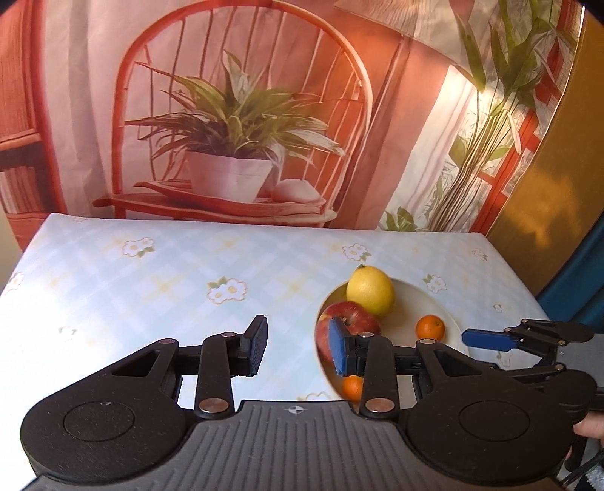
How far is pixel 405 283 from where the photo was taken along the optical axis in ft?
1.13

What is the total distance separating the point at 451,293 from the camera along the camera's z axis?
0.39 m

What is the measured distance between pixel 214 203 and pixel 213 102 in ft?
0.58

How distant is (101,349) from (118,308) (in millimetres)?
52

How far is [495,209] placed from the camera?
2.046ft

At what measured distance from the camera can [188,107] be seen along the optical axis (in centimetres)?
34.7

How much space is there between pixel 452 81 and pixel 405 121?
12.6 cm

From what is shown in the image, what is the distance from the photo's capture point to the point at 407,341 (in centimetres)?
30.7

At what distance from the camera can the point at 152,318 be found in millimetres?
263

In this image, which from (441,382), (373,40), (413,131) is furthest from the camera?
(413,131)

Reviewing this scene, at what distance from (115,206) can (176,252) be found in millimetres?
222

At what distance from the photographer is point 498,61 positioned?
33.5 centimetres

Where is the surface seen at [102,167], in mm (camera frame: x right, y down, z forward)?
(-326, -149, 379)

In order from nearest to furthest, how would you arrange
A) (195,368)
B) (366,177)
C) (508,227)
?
(195,368) → (366,177) → (508,227)

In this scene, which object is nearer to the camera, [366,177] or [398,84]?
[398,84]

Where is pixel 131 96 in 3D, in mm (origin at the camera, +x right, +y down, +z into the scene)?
(-237, -231, 310)

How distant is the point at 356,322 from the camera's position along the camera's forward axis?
0.795ft

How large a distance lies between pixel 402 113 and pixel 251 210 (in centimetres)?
31.6

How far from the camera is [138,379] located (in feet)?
0.21

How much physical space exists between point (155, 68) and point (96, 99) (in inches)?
4.23

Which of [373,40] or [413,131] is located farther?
[413,131]

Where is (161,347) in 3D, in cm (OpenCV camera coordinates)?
(-4.6, 3.2, 8.7)

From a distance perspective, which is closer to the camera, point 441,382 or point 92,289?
point 441,382
